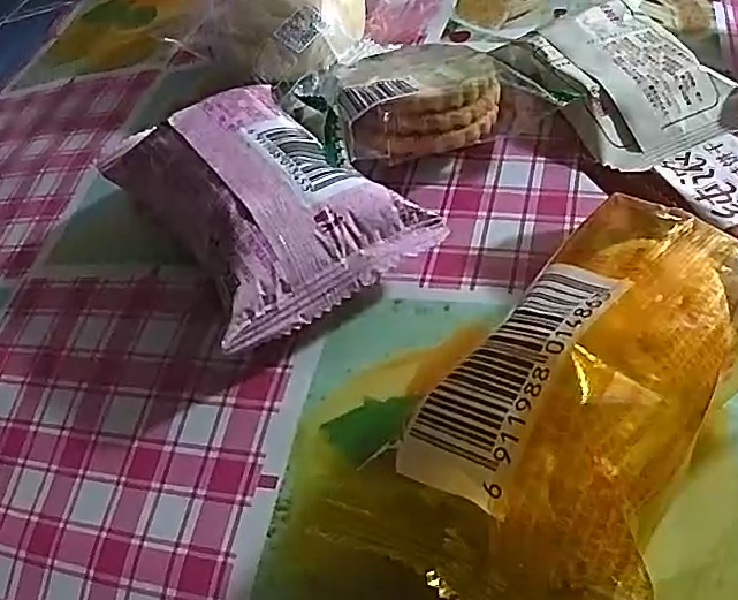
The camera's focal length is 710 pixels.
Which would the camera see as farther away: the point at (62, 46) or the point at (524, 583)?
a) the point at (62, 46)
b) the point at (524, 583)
a
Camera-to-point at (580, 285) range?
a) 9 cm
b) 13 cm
b
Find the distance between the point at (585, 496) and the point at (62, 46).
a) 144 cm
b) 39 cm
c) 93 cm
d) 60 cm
b
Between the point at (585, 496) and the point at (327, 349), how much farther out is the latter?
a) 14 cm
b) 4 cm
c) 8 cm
c
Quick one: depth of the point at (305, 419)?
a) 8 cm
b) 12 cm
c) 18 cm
c
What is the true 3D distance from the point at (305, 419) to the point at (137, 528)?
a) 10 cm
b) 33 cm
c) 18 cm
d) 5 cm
d
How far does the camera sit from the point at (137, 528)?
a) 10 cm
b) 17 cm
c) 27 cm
b
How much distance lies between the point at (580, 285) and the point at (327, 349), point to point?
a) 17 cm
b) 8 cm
b
